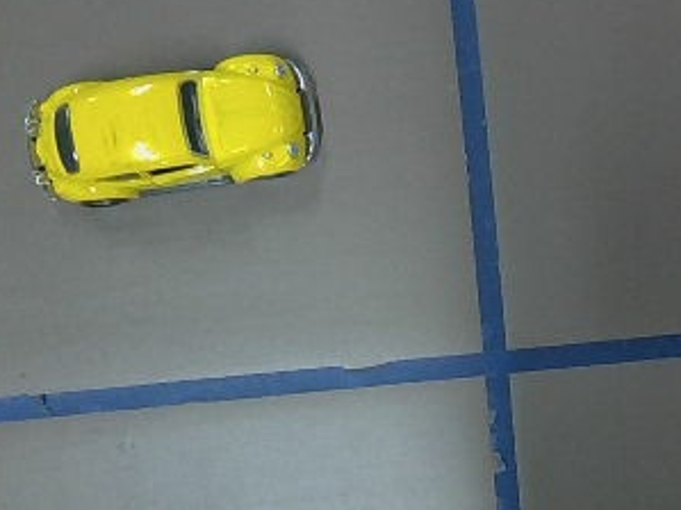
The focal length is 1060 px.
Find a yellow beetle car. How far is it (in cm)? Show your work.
Location: (124, 140)
Opposite edges: (29, 154), (317, 106)
Size in the image = sqrt((317 - 29)^2 + (154 - 106)^2) = 292 px
Actual size: about 11.5 cm
Distance from the camera = focal length * actual size / size in the image = 1060 * 11.5 / 292 = 41.7 cm
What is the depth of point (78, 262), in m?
0.442
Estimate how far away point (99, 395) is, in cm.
44.7
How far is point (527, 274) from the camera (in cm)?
44.2
